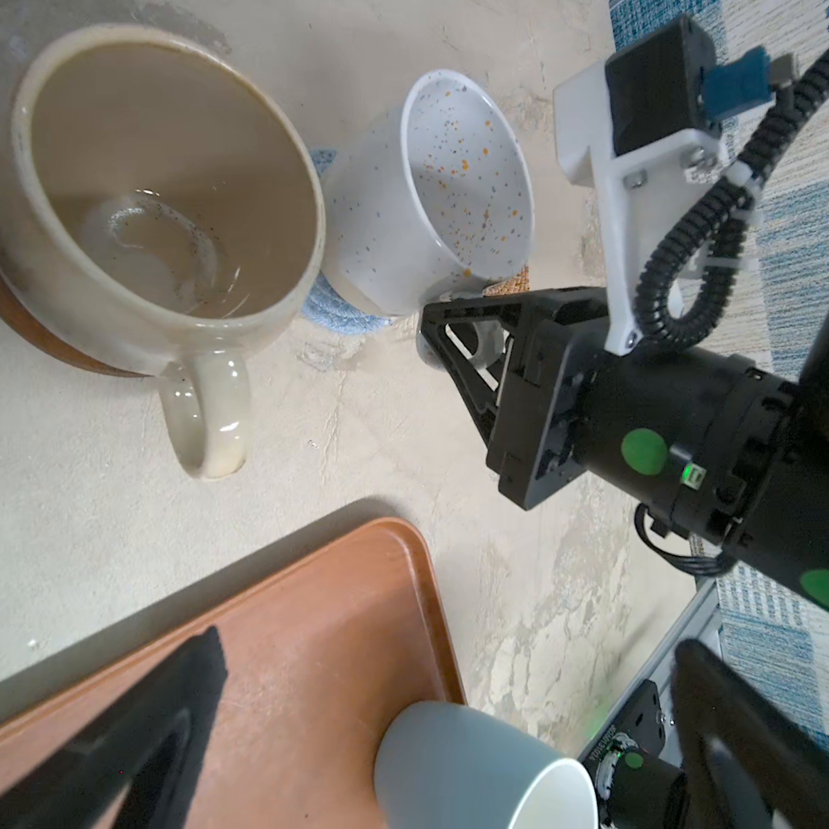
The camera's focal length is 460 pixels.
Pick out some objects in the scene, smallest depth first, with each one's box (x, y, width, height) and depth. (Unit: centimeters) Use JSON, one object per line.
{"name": "light blue cup", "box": [374, 701, 224, 128], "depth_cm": 23.7}
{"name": "blue woven rug", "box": [301, 149, 92, 186], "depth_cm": 26.7}

